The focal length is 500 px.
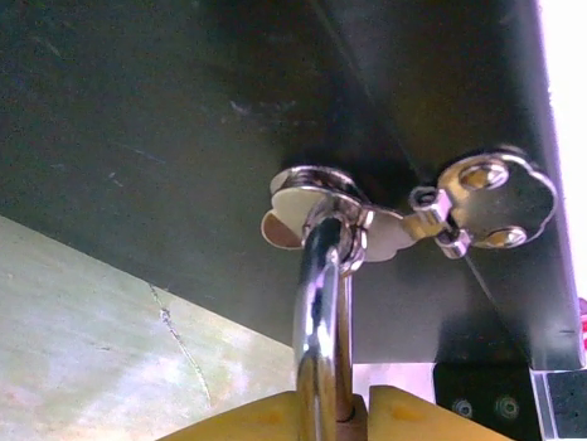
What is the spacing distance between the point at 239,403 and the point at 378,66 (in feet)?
0.397

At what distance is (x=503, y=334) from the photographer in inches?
5.38

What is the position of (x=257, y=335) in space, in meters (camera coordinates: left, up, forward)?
(0.011, -0.036, 0.157)

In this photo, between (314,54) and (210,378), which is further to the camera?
(210,378)

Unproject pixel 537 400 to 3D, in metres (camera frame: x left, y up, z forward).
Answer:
(-0.086, -0.064, 0.168)

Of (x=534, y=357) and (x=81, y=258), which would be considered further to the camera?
(x=534, y=357)

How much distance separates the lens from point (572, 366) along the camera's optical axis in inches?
6.26

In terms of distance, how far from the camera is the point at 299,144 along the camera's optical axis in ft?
0.209

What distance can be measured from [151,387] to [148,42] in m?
0.091

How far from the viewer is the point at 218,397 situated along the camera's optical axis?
0.454 ft

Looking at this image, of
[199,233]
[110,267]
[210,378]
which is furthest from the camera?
[210,378]

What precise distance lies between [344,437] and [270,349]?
0.293 ft

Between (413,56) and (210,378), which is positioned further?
(210,378)

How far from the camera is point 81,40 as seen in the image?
5.2cm

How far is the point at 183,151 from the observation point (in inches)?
2.70

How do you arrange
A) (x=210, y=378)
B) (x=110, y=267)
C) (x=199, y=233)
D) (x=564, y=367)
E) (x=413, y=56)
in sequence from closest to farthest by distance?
(x=413, y=56) < (x=199, y=233) < (x=110, y=267) < (x=210, y=378) < (x=564, y=367)

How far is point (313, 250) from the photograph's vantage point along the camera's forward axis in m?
0.067

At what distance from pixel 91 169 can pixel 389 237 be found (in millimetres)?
46

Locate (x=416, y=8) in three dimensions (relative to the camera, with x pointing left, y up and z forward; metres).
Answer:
(-0.011, 0.019, 0.044)

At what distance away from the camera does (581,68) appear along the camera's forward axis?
70.2 cm

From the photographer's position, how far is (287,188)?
0.223ft
